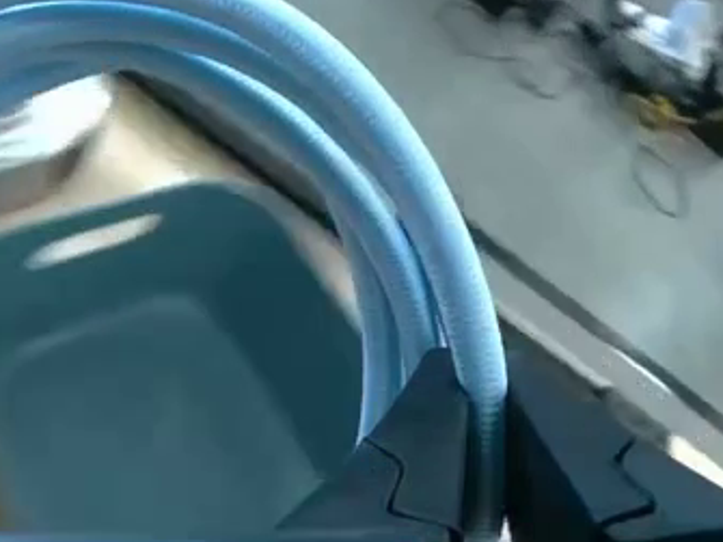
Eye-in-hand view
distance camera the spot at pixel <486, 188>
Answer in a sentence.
The camera's distance to the spot at pixel <486, 188> comes out to 211 cm.

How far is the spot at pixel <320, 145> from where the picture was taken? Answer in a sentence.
Measured from the camera, the spot at pixel <320, 145> is 11 cm away.

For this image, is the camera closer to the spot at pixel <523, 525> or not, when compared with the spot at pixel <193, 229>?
yes

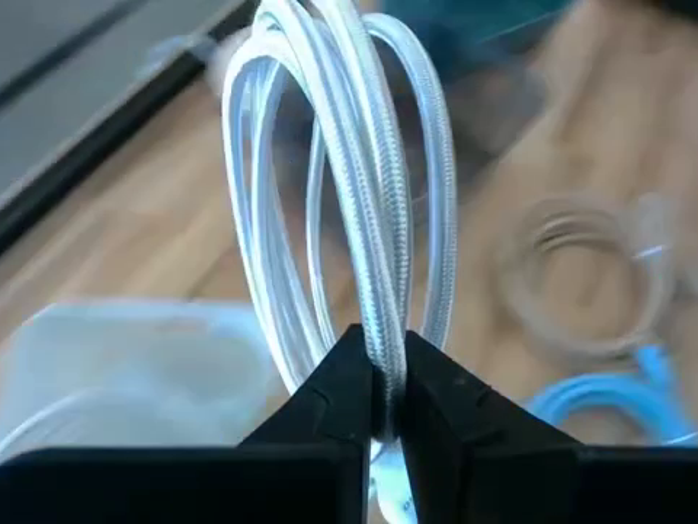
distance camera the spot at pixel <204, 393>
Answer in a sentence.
The camera's distance to the spot at pixel <204, 393> comes out to 30 cm.

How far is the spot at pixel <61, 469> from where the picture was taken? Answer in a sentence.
Measured from the camera, the spot at pixel <61, 469> is 3 cm away.

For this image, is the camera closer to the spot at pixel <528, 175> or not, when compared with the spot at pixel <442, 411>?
no

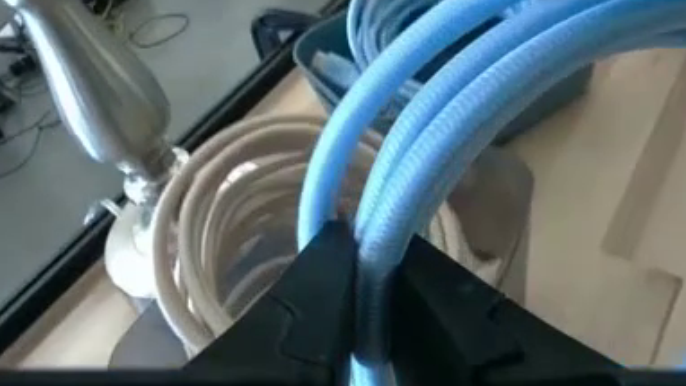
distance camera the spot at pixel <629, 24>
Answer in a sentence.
The camera's distance to the spot at pixel <629, 24> comes out to 9 cm.

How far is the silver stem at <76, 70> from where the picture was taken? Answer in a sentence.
Measured from the camera, the silver stem at <76, 70> is 30 cm away.

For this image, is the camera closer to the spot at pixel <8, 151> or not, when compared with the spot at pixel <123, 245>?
no

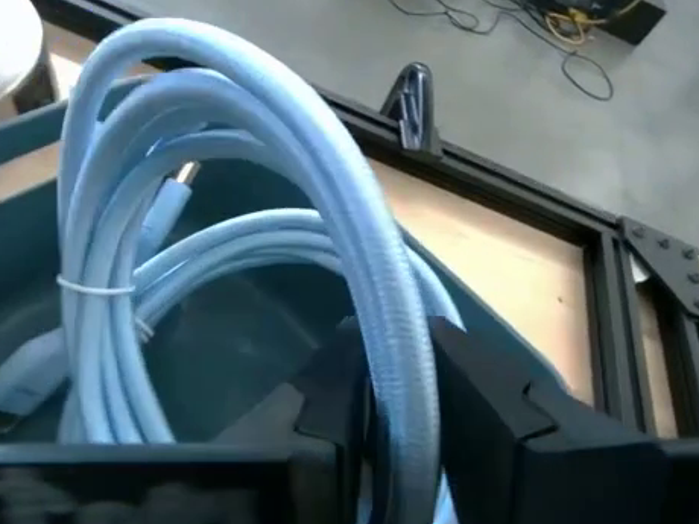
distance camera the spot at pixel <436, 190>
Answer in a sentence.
The camera's distance to the spot at pixel <436, 190> comes out to 32 cm.

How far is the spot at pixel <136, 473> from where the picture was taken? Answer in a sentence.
Measured from the camera, the spot at pixel <136, 473> is 3 cm away.

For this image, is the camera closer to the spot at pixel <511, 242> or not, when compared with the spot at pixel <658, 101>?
yes

